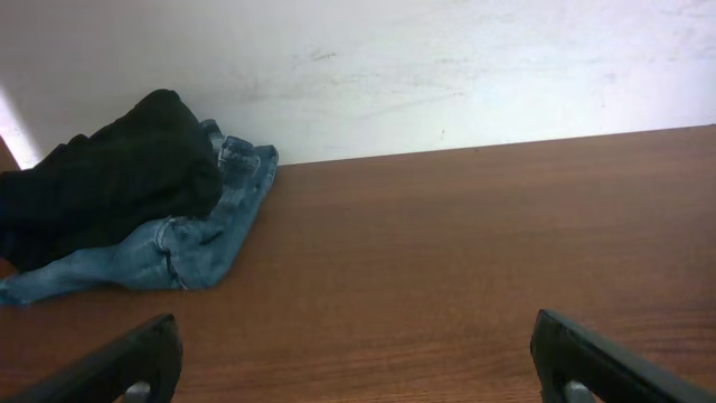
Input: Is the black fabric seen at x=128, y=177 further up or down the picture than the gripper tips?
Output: up
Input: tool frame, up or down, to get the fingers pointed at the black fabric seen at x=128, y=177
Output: down
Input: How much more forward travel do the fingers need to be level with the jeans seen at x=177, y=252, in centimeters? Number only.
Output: 21.2
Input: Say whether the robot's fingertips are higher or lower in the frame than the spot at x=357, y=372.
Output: higher
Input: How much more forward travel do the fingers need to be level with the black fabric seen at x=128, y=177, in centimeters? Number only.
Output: 26.0
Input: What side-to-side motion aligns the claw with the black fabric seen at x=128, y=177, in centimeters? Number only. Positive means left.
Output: 22.9
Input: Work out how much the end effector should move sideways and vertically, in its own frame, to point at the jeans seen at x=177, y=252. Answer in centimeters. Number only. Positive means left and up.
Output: [17.0, -11.9]
